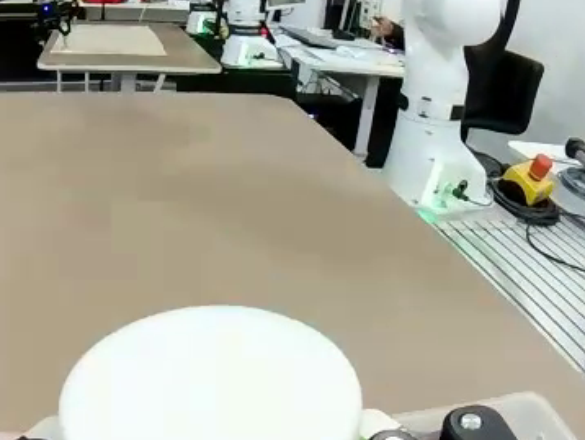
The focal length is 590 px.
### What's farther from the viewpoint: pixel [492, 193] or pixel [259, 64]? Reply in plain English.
pixel [259, 64]

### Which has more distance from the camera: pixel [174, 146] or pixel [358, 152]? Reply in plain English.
I think pixel [358, 152].

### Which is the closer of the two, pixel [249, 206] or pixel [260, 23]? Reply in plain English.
I'd say pixel [249, 206].

